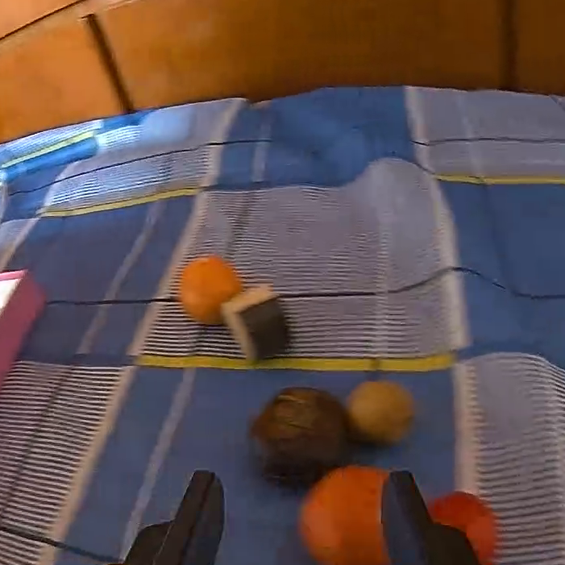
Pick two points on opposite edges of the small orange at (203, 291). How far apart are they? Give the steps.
True size ≈ 3.4 cm
Opposite edges: (188, 315), (225, 260)
Size in the image = √((225 - 188)² + (315 - 260)²) = 66 px
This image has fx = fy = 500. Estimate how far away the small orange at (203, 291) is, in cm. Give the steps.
Distance = focal length × true size / size in the image = 500 × 3.4 / 66 = 25.8 cm
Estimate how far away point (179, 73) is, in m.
0.425
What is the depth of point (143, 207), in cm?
35.6
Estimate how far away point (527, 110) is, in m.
0.339
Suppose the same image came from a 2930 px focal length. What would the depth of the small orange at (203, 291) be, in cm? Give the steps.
Distance = focal length × true size / size in the image = 2930 × 3.4 / 66 = 150.9 cm
